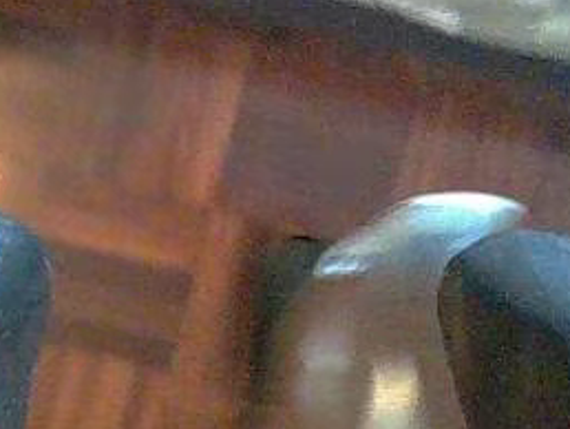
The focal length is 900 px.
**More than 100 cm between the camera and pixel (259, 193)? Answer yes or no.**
no

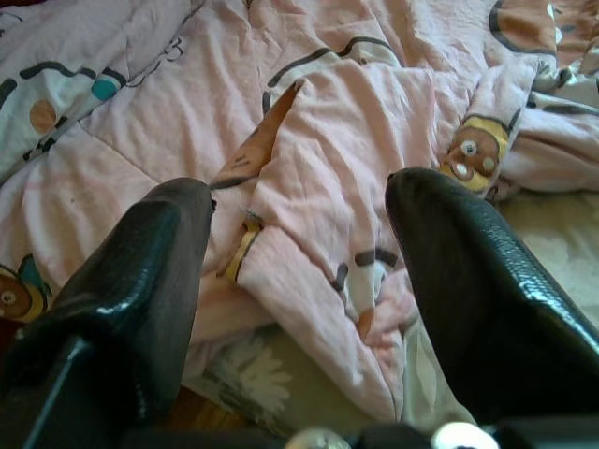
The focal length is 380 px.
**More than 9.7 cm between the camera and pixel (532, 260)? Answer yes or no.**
no

